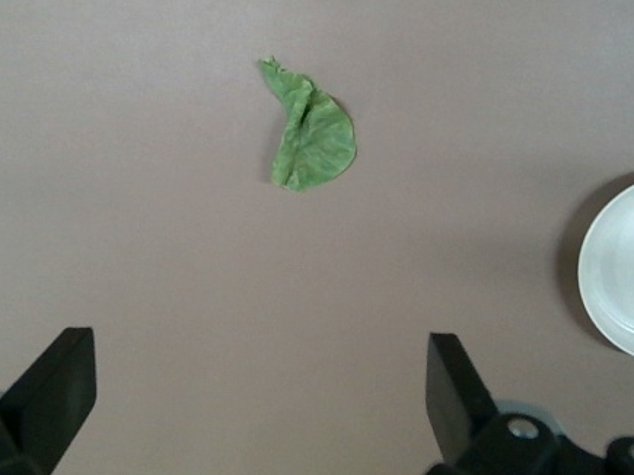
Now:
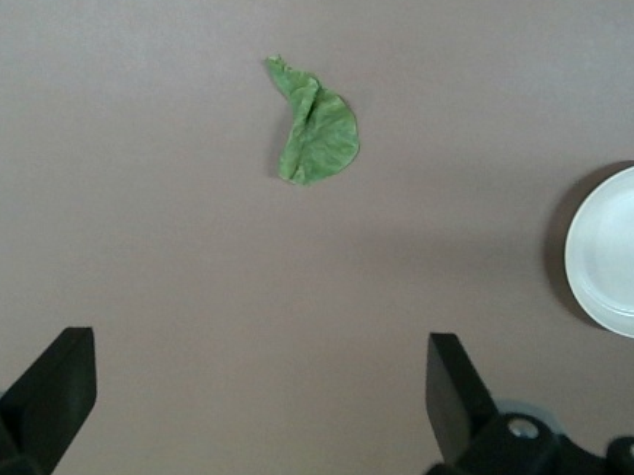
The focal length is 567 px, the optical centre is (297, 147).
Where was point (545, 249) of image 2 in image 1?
[557, 263]
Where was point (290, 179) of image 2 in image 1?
[284, 185]
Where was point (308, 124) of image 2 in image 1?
[301, 128]
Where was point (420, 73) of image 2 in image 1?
[420, 74]
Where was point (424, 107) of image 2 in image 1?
[425, 109]
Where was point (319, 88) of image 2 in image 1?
[314, 90]
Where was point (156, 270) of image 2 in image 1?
[152, 273]
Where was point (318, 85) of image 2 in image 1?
[312, 87]
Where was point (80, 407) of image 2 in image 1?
on the gripper
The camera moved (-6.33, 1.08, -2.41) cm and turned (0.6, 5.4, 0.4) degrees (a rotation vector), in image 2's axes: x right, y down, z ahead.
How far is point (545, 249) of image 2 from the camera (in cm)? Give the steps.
In image 1: (557, 263)
Lens distortion: small
Without the rotation = (557, 263) rotated by (-0.6, -5.4, -0.4) degrees = (496, 263)
Disparity in x = 496 - 545 = -49 px
Pixels from centre = 496 - 297 = 199 px
Depth = (focal length × move right - pixels from centre × move ahead) / disparity = (567 × (-6.33) - 199 × (-2.41)) / (-49) = (-3589.11 - (-479.59)) / (-49) = -3109.52 / (-49) = 63.5 cm
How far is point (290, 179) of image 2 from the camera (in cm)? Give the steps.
In image 1: (284, 185)
Lens distortion: small
Without the rotation = (284, 185) rotated by (-0.6, -5.4, -0.4) degrees = (231, 192)
Disparity in x = 231 - 290 = -59 px
Pixels from centre = 231 - 297 = -66 px
Depth = (focal length × move right - pixels from centre × move ahead) / disparity = (567 × (-6.33) - (-66) × (-2.41)) / (-59) = (-3589.11 - 159.06) / (-59) = -3748.17 / (-59) = 63.5 cm
